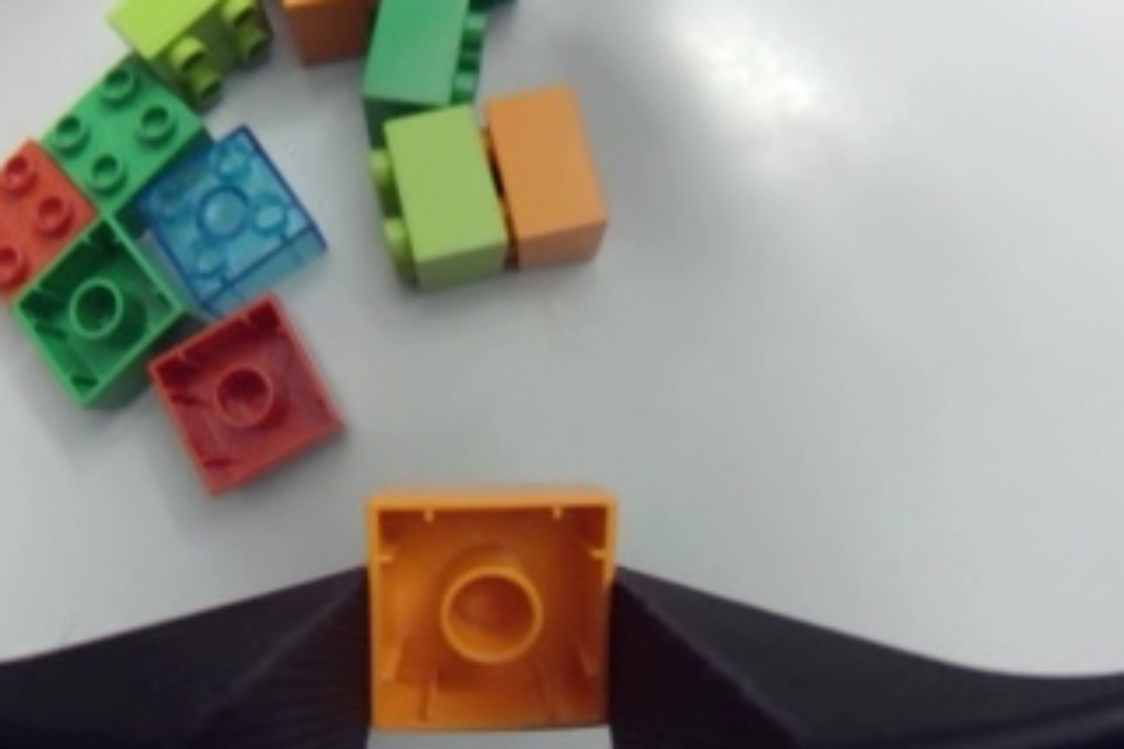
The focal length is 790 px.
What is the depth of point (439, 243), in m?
0.15
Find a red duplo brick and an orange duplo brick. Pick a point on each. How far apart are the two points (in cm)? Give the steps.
Red duplo brick: pixel (236, 383), depth ≈ 16.2 cm
Orange duplo brick: pixel (488, 558), depth ≈ 9.5 cm
Gap across the image ≈ 5.7 cm
Depth gap = 16.2 - 9.5 = 6.7 cm
Distance = sqrt(gap across the image^2 + depth gap^2) = sqrt(5.7^2 + 6.7^2) = 8.8 cm
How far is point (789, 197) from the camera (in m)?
0.19
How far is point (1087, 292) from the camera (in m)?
0.20
